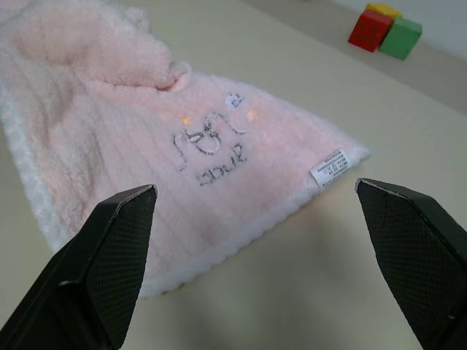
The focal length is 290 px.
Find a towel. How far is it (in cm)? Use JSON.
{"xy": [146, 146], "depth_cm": 18.6}
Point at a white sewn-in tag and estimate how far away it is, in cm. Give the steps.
Pixel: (330, 166)
Edge pixels: (324, 160), (337, 176)
Span in pixels = √((337 - 324)² + (176 - 160)²) = 21 px
Real span ≈ 1.4 cm
Depth = focal length × real span / span in pixels = 290 × 1.4 / 21 = 19.3 cm
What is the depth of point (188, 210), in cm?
16.2
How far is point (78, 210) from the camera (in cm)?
14.6
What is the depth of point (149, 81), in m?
0.22
